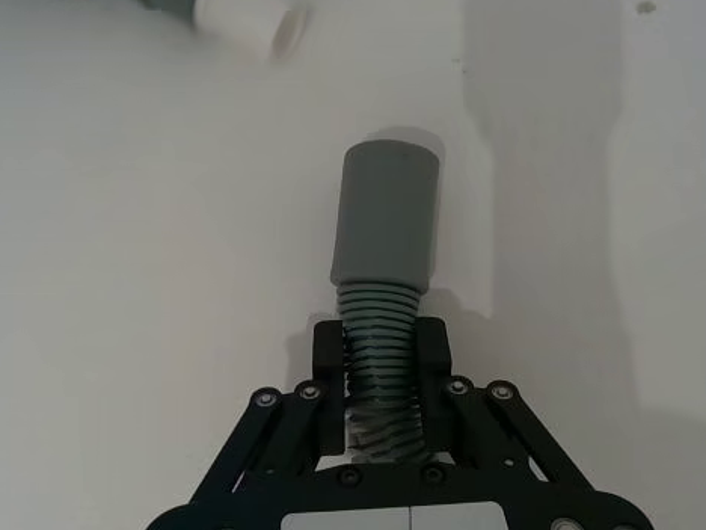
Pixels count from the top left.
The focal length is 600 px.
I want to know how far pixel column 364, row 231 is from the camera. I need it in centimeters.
Pixel column 364, row 231 appears at a camera distance of 16.5 cm.

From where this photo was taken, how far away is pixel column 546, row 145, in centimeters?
Pixel column 546, row 145 sits 16.2 cm from the camera.

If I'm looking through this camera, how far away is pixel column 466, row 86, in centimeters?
The estimated depth of pixel column 466, row 86 from the camera is 16.9 cm.

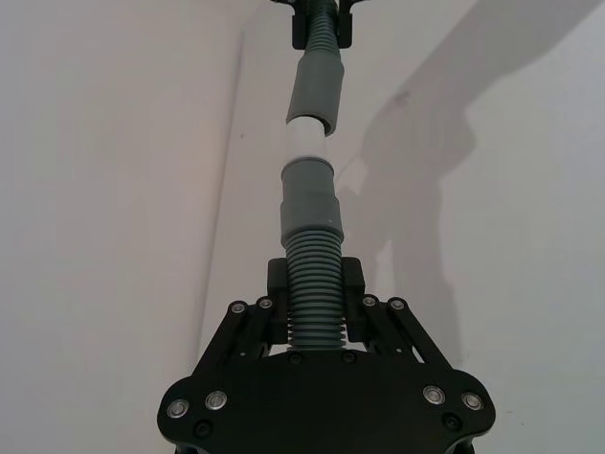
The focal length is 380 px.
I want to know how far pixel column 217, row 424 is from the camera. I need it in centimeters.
Pixel column 217, row 424 appears at a camera distance of 9.6 cm.

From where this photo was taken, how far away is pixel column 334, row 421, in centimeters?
Pixel column 334, row 421 sits 9.9 cm from the camera.

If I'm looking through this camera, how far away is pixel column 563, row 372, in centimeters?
The estimated depth of pixel column 563, row 372 from the camera is 18.9 cm.

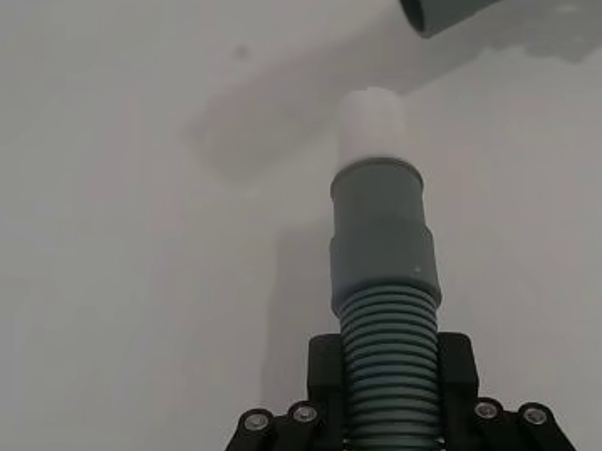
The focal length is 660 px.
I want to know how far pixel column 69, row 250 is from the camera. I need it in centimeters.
Pixel column 69, row 250 appears at a camera distance of 18.9 cm.

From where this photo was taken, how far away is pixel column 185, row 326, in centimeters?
Pixel column 185, row 326 sits 17.3 cm from the camera.

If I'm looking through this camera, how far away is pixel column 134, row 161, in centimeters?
The estimated depth of pixel column 134, row 161 from the camera is 20.4 cm.

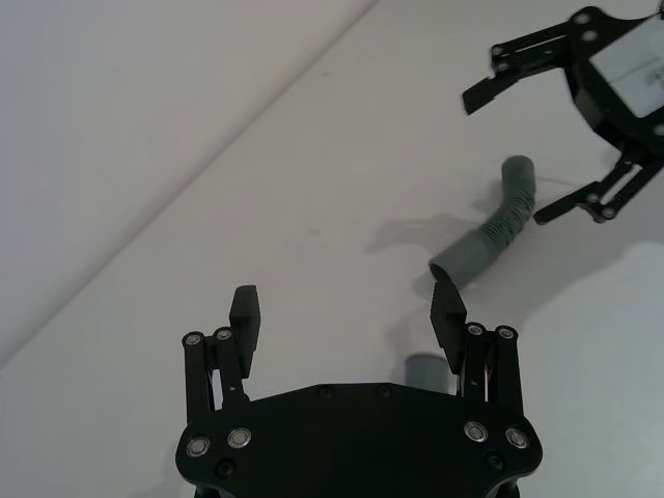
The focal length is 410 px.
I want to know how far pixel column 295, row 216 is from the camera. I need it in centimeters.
Pixel column 295, row 216 appears at a camera distance of 36.7 cm.

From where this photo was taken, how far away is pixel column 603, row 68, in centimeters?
Pixel column 603, row 68 sits 19.1 cm from the camera.

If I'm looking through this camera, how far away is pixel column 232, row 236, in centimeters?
The estimated depth of pixel column 232, row 236 from the camera is 36.8 cm.

